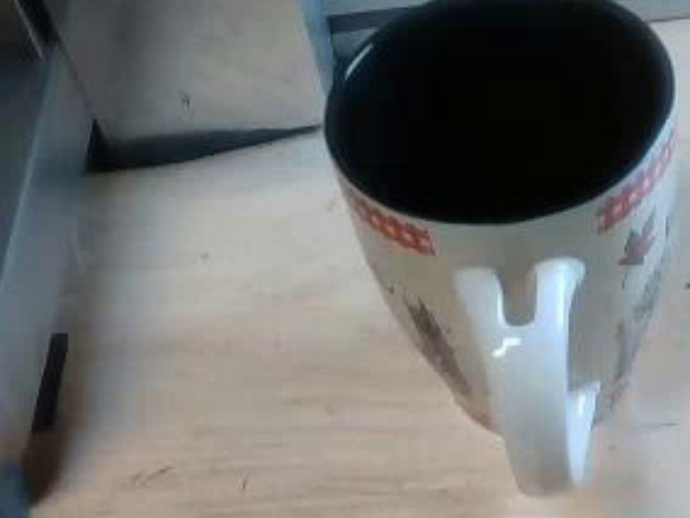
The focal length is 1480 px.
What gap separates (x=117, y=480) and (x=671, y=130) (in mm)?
188

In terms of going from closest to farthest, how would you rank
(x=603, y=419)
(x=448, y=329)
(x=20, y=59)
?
(x=448, y=329)
(x=603, y=419)
(x=20, y=59)

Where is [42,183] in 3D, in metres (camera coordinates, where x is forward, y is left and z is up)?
(0.448, 0.090, 0.022)

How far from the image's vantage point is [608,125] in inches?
14.34

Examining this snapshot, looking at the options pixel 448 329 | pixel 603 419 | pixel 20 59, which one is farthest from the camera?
pixel 20 59

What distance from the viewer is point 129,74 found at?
480 mm

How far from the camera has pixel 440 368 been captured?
0.38 meters

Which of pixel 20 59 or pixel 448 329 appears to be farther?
pixel 20 59

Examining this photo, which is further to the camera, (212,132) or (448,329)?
(212,132)

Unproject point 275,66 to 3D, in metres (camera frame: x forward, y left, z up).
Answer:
(0.475, 0.022, 0.061)

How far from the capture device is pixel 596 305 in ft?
1.12

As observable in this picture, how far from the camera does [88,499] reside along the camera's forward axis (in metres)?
0.42

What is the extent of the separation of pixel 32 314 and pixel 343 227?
10.2cm

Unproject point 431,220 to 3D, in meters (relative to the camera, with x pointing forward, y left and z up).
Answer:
(0.321, -0.019, 0.008)

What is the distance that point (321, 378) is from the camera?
43.2 cm

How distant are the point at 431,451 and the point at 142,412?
8.8cm

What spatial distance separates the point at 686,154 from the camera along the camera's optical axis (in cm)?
46.4

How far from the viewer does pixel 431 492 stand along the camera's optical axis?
0.40m

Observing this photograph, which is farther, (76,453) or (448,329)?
(76,453)

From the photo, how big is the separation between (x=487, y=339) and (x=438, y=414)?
9.7 cm

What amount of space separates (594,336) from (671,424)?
6.0cm

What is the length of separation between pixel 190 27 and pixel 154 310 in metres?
0.09

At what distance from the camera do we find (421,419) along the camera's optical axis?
414mm
